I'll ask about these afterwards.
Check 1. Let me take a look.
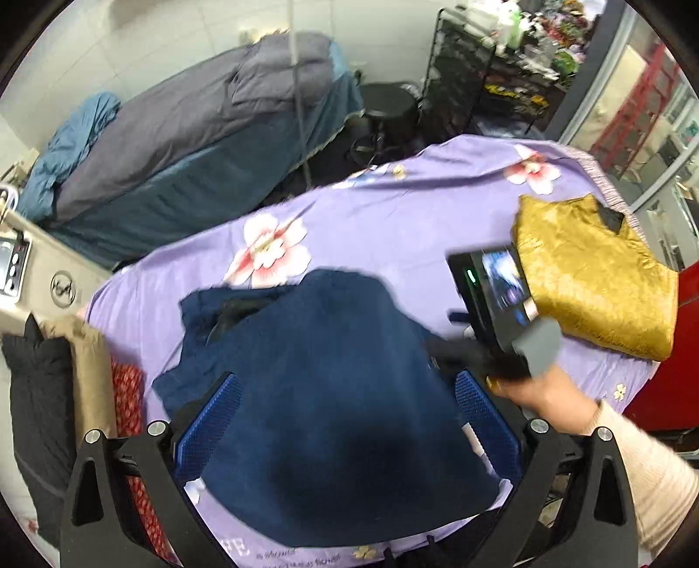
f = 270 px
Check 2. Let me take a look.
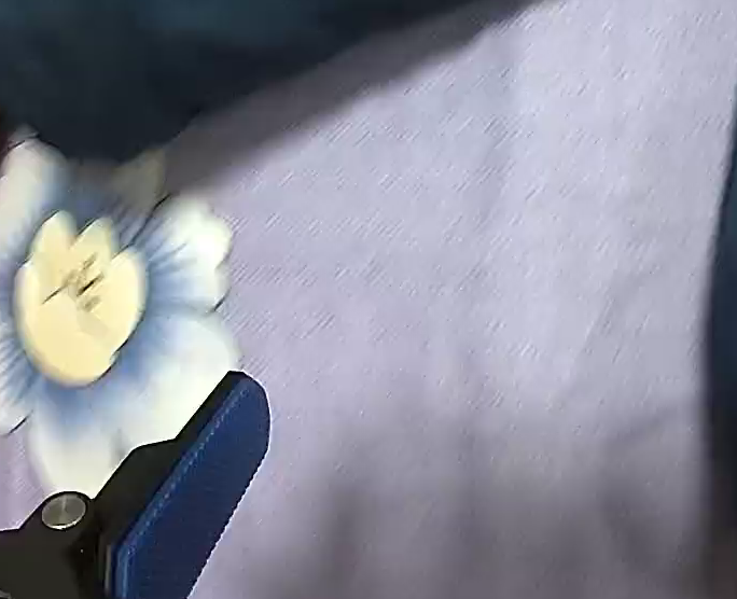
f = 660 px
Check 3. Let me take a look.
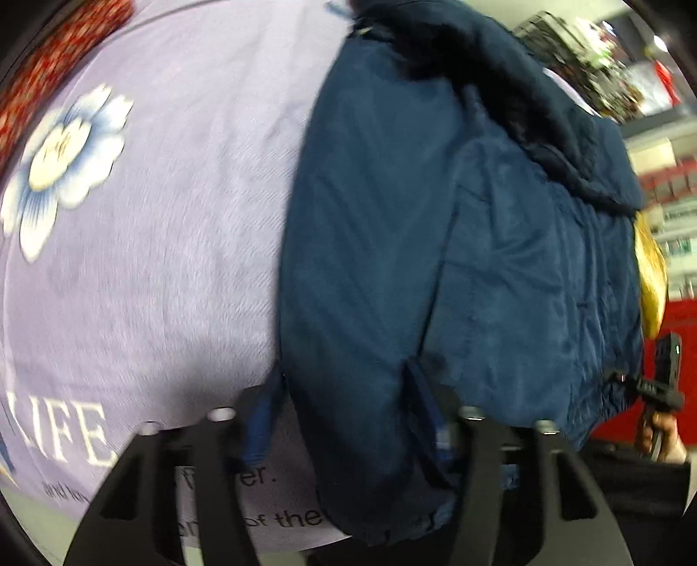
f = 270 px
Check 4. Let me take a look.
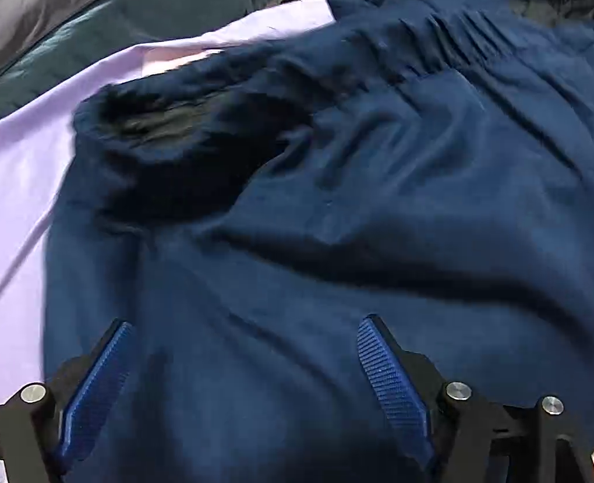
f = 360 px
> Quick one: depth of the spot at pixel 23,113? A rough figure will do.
30 centimeters.
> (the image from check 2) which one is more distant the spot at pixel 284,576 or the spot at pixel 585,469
The spot at pixel 284,576.
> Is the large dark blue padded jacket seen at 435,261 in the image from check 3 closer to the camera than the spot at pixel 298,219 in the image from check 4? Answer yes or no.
Yes.
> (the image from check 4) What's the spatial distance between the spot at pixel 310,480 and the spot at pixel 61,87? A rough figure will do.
41 centimeters.
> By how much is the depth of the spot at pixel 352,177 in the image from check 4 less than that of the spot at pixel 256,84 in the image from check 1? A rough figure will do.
46 centimeters.
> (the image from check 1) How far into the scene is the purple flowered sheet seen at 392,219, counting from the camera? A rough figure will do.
51 centimeters.
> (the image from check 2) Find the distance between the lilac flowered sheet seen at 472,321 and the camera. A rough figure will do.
21 centimeters.
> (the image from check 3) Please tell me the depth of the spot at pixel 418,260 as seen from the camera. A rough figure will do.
15 centimeters.
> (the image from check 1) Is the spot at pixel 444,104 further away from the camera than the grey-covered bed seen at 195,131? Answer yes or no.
Yes.
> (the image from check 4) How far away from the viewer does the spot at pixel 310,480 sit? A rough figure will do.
13 centimeters.
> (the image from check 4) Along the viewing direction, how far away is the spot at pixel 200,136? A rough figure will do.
18 centimeters.
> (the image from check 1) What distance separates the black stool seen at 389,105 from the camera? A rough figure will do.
99 centimeters.
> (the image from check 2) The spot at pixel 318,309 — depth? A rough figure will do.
23 centimeters.
